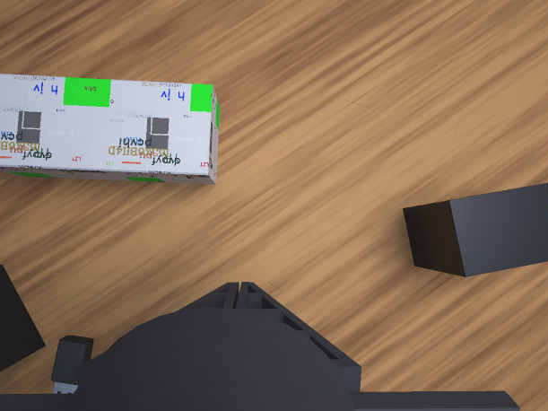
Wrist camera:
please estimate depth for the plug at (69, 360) 180 mm.
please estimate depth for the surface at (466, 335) 200 mm.
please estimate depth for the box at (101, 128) 167 mm.
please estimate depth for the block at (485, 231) 153 mm.
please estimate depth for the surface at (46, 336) 190 mm.
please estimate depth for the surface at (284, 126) 205 mm.
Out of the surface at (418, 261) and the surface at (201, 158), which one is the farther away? The surface at (418, 261).
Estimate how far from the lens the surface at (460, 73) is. 212 mm.
